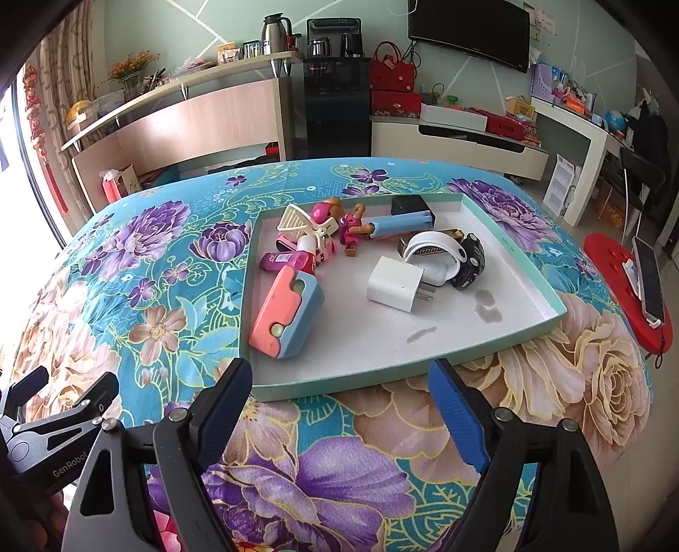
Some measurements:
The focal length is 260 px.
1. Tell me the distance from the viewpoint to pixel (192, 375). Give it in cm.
Around 18.9 cm.
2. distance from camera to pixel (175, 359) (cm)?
Roughly 19.8 cm.
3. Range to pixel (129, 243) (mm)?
I'd say 334 mm.
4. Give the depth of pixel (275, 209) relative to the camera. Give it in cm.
I'd say 31.1 cm.
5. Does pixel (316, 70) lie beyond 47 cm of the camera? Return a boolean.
true
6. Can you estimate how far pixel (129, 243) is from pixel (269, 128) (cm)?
Close to 125.0 cm.
